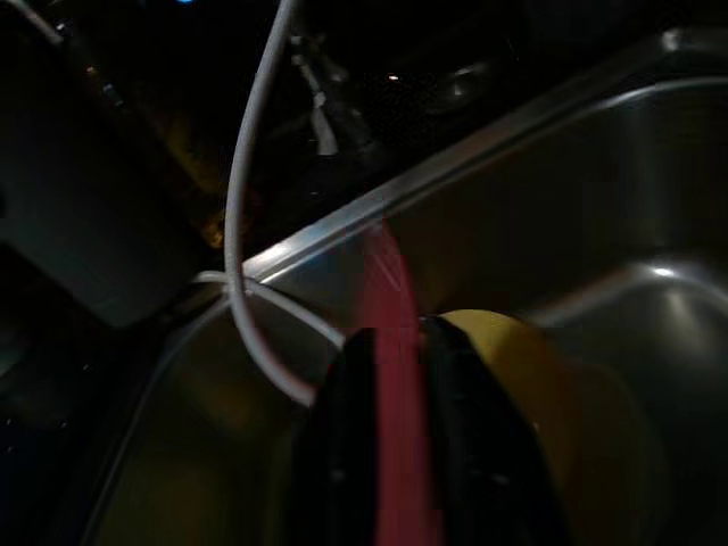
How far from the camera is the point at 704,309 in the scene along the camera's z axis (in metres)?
0.369

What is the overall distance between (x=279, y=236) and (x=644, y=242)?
0.314m

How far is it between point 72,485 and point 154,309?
15.0cm

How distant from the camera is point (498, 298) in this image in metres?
0.424

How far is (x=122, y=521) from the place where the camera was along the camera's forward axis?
310mm

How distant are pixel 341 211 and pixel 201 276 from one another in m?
0.150

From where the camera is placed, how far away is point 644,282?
15.70 inches

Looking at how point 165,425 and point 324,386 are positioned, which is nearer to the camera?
point 324,386

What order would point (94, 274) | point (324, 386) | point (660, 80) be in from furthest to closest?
point (94, 274) > point (660, 80) > point (324, 386)

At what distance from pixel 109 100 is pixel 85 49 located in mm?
38

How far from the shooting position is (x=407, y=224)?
1.244 feet

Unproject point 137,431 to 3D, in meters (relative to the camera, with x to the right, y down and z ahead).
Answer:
(-0.173, 0.130, 0.353)

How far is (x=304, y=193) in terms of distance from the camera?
441 millimetres

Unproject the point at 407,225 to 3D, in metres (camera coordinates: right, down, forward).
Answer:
(0.039, -0.032, 0.380)

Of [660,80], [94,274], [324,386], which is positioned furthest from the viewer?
[94,274]

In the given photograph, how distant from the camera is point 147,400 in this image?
375 mm

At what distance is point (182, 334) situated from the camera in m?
0.405

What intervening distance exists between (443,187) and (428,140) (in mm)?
48

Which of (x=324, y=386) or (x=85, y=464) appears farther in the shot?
(x=85, y=464)

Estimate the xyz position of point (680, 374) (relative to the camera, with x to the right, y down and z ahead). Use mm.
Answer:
(256, 88, 362)

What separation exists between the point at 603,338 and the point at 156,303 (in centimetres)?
39.9

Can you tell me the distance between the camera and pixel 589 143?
0.343 m

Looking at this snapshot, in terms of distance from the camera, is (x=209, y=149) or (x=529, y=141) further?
(x=209, y=149)
